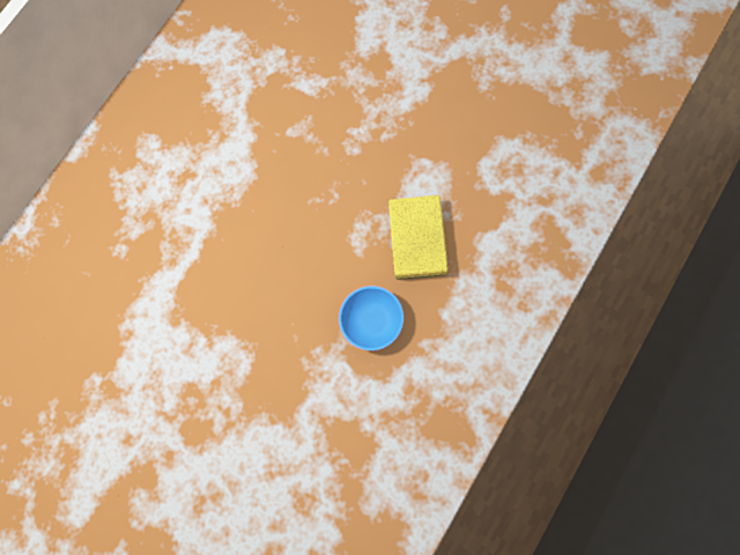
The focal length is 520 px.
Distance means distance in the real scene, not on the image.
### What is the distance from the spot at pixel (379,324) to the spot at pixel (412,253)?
0.106 m

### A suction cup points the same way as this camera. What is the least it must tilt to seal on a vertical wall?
76°

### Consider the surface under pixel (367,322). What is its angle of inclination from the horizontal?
0°

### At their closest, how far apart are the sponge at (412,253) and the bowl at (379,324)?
0.024 m

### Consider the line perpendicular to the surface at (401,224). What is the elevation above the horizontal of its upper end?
90°

